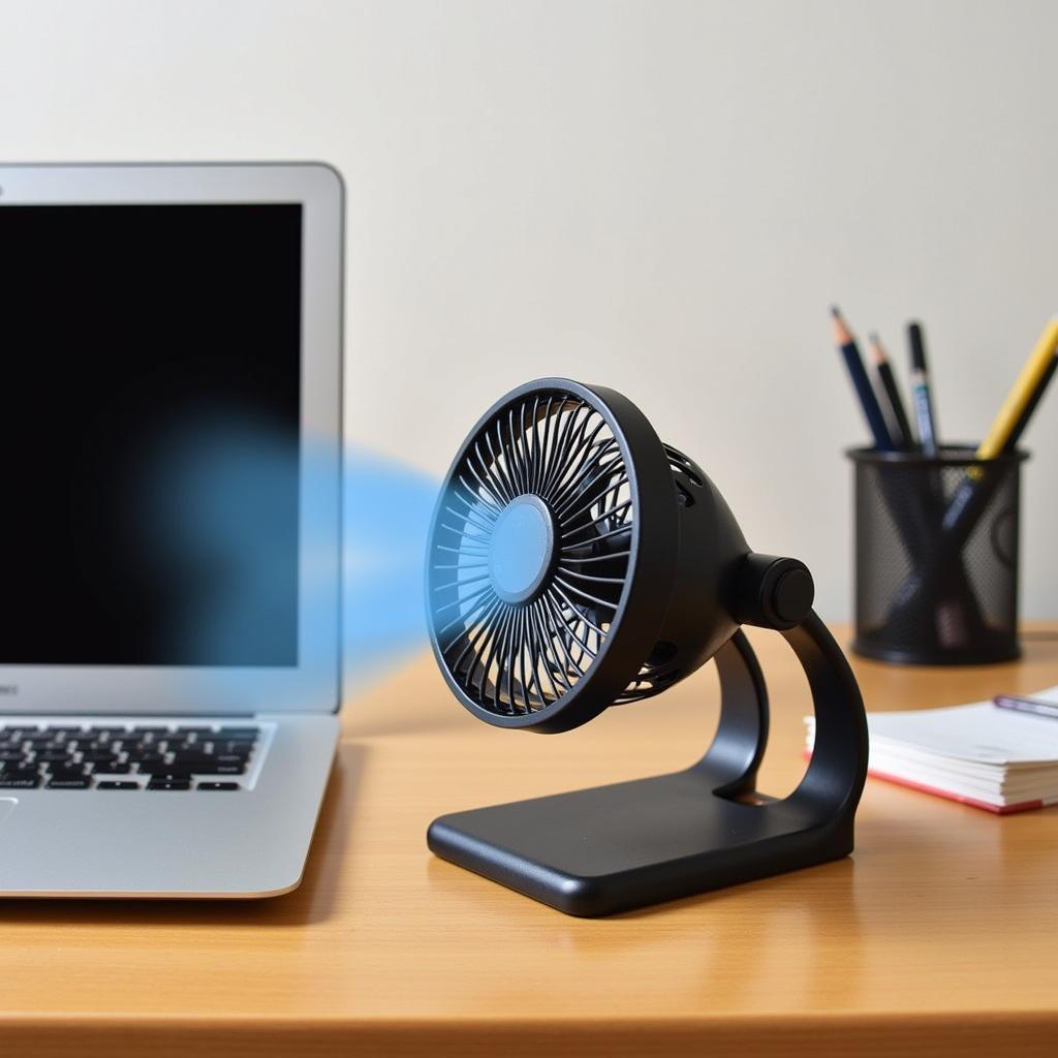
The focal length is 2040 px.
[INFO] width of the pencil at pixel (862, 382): 9 millimeters.
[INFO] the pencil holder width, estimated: 79 millimeters.
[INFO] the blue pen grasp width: 10 millimeters.
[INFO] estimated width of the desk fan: 152 millimeters.
